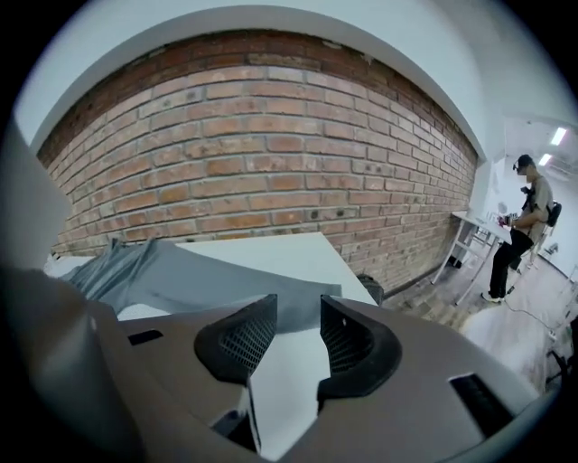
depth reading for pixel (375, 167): 46.9 centimeters.
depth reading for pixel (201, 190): 35.9 centimeters.
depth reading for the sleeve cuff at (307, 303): 18.5 centimeters.
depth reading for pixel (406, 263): 83.6 centimeters.
